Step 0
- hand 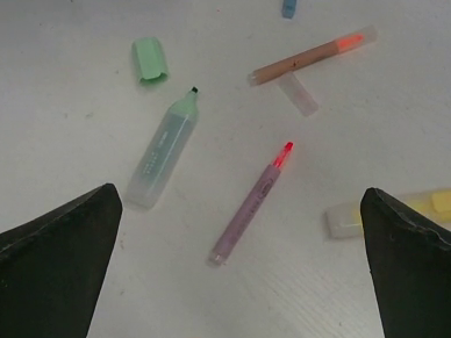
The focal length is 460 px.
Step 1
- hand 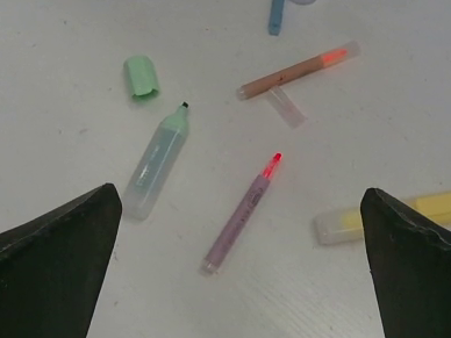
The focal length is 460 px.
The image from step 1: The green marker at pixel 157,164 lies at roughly 14.0 in from the camera.
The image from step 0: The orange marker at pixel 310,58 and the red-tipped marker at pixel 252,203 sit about 5.4 in from each other.
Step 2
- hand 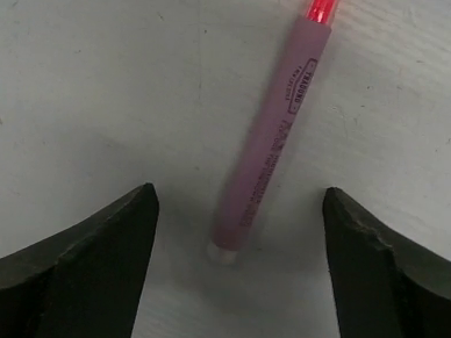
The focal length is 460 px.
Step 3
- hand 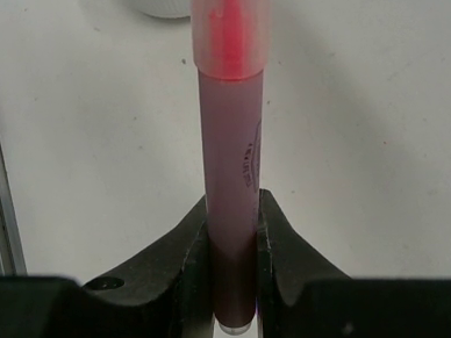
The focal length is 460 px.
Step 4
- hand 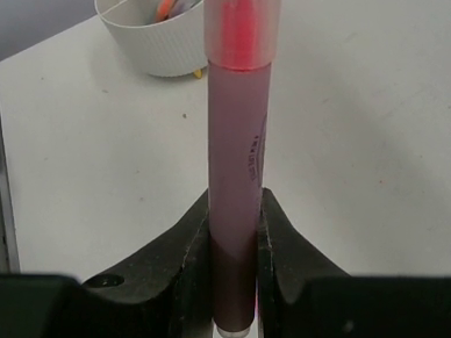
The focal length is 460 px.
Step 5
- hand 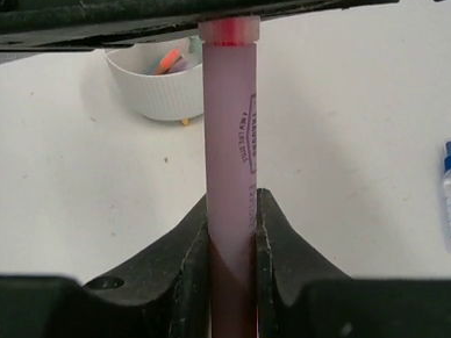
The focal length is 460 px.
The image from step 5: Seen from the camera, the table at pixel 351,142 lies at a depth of 20.8 in.
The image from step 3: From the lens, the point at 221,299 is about 4.4 in away.
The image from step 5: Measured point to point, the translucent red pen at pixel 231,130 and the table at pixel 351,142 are 18.0 in apart.
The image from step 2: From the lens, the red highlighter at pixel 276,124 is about 5.5 in away.
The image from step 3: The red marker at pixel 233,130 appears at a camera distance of 3.2 in.
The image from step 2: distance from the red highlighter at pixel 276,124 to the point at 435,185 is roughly 2.2 in
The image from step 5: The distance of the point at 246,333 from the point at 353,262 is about 14.1 in.
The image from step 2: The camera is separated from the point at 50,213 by 6.3 in.
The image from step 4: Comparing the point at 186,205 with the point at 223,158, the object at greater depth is the point at 186,205.
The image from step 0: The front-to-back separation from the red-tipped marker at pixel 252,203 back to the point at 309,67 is 2.0 in.
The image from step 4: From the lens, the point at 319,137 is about 17.4 in away.
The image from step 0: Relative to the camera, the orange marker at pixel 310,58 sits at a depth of 14.7 in.
